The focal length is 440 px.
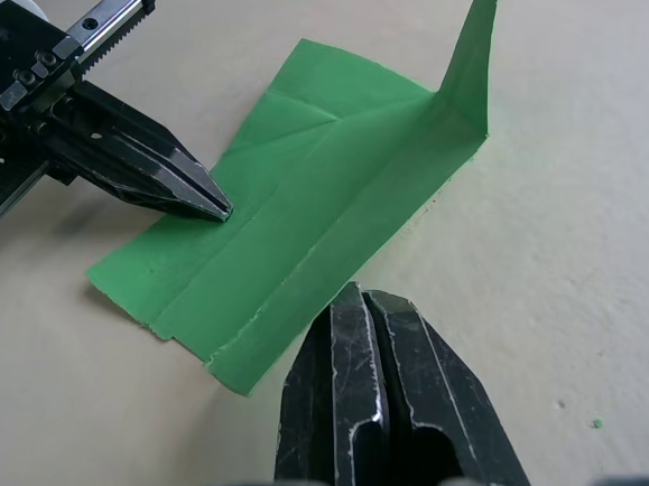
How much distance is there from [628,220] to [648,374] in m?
0.049

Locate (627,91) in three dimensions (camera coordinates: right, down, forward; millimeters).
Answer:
(113, -57, 160)

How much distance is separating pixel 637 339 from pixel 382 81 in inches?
5.59

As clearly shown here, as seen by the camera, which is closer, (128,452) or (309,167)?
(128,452)

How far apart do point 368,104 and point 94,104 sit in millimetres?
109

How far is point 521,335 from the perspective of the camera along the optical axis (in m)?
0.119

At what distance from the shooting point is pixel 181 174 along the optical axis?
0.169 metres

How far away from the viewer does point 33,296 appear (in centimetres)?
18.1

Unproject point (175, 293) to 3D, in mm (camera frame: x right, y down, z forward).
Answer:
(-54, 18, 159)

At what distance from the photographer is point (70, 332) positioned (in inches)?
6.46

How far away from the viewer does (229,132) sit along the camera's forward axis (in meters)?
0.210

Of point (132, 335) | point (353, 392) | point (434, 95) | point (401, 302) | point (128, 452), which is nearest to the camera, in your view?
point (353, 392)

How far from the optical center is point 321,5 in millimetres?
248

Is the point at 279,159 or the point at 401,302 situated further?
the point at 279,159

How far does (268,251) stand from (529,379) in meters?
0.093

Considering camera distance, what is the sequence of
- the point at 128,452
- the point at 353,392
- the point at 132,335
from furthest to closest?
1. the point at 132,335
2. the point at 128,452
3. the point at 353,392

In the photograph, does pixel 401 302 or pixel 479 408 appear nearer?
pixel 479 408

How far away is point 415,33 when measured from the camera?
21.2cm

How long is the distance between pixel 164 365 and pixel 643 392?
0.137 metres

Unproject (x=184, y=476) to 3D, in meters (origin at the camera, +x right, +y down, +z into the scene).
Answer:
(-0.039, 0.065, 0.121)

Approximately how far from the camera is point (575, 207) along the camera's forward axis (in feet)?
0.453

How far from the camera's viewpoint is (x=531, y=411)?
10.8cm

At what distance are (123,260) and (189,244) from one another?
1.15 inches
